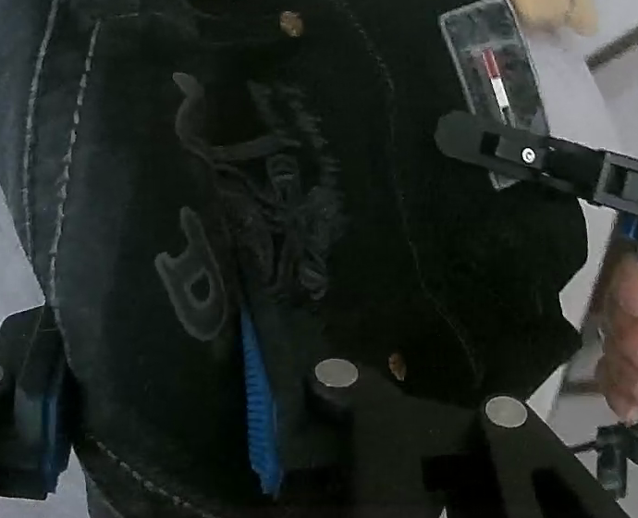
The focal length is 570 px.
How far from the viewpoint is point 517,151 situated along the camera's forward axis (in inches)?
8.08

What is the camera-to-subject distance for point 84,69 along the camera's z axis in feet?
0.32

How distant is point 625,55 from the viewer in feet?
8.65

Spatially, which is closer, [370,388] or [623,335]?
[370,388]

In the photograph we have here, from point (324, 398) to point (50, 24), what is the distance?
86 millimetres

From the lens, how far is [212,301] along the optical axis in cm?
10.1

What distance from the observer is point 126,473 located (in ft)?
0.30

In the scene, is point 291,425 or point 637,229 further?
point 637,229

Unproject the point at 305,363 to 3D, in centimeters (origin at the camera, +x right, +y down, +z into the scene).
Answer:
(-0.2, 1.7, 9.5)

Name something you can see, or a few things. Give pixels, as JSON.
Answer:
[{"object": "folded black jeans", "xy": [229, 114]}]

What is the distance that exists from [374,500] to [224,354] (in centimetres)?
4.5

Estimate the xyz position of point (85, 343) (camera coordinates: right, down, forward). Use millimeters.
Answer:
(-38, 15, 90)

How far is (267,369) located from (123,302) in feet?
0.09

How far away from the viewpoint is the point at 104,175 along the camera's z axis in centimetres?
9.4

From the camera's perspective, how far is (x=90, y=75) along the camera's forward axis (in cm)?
9.6

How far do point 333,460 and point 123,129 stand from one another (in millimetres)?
67

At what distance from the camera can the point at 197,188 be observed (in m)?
0.11

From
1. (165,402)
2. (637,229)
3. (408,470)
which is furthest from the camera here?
(637,229)
